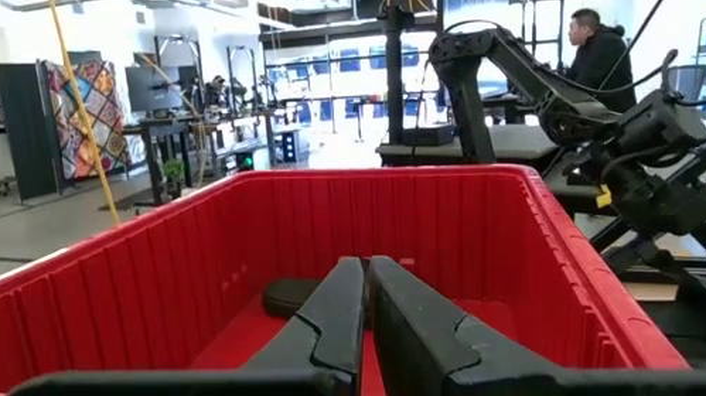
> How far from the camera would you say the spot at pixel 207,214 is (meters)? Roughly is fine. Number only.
0.57
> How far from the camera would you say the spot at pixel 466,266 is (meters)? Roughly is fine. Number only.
0.68
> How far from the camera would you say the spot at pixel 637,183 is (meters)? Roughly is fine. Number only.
0.57
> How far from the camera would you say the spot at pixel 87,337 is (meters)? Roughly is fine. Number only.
0.38
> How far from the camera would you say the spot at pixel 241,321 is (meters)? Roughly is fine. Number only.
0.62
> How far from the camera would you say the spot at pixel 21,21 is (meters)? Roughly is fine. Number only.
5.59
